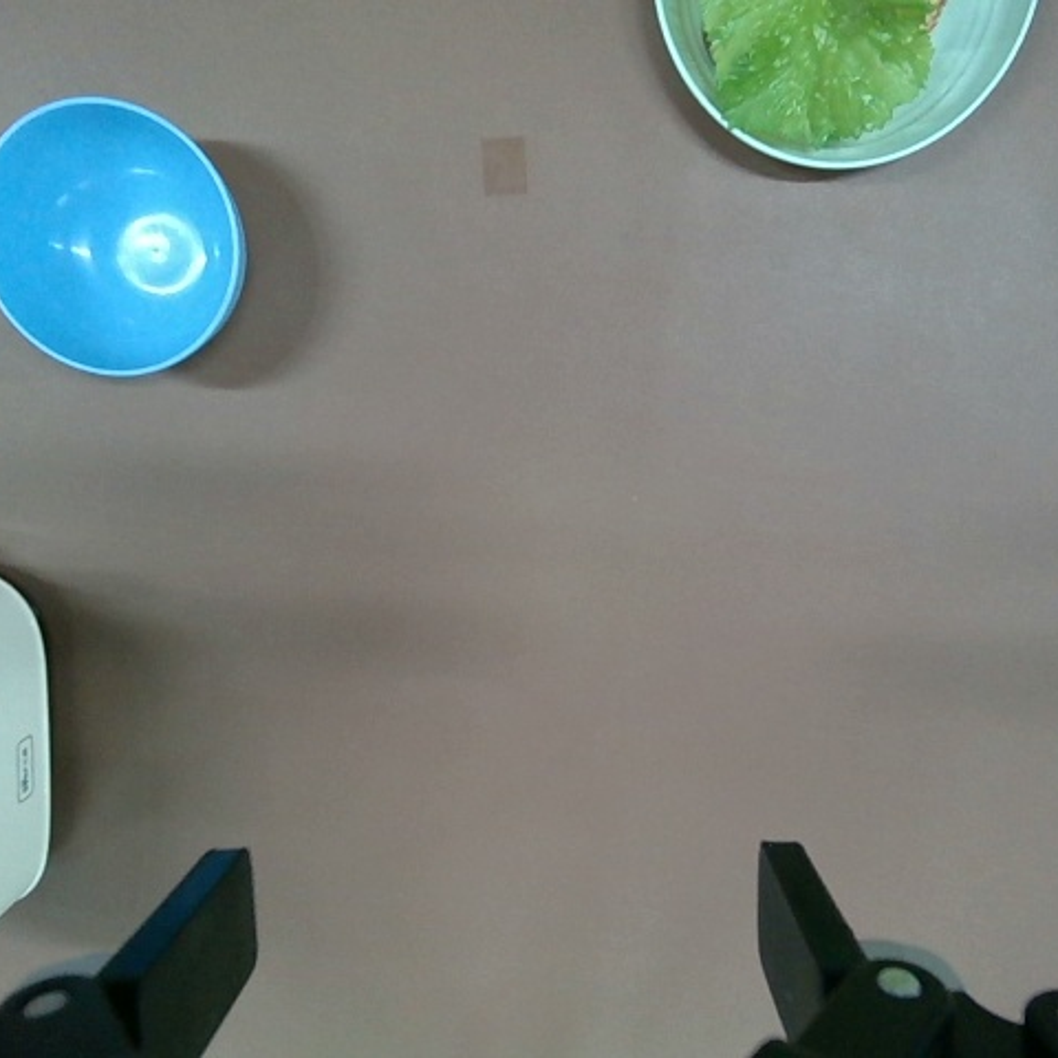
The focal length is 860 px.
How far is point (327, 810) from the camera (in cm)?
55.8
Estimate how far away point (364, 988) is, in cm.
58.8
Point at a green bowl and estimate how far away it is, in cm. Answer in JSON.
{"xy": [981, 34], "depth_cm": 44.4}
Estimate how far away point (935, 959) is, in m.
0.573
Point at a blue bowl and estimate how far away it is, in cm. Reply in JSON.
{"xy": [109, 232], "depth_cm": 46.6}
